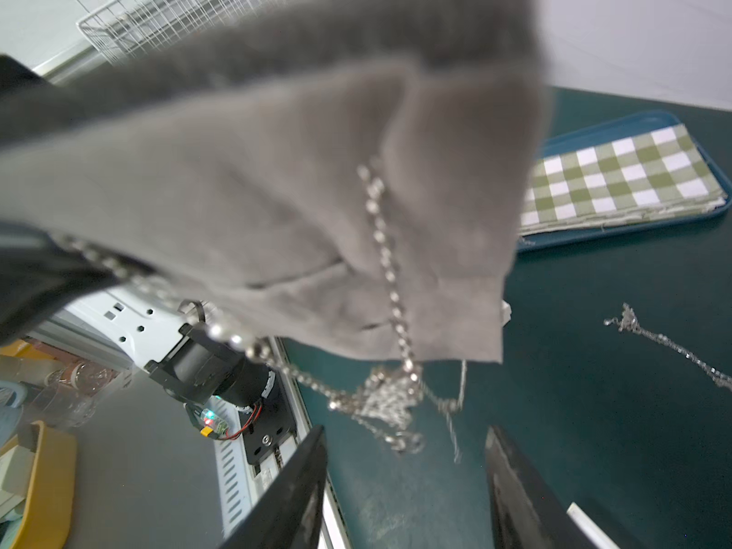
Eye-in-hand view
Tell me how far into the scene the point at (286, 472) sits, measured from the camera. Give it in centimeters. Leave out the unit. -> 8.4
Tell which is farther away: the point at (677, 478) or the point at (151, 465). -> point at (151, 465)
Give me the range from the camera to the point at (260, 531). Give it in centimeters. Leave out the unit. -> 6.9
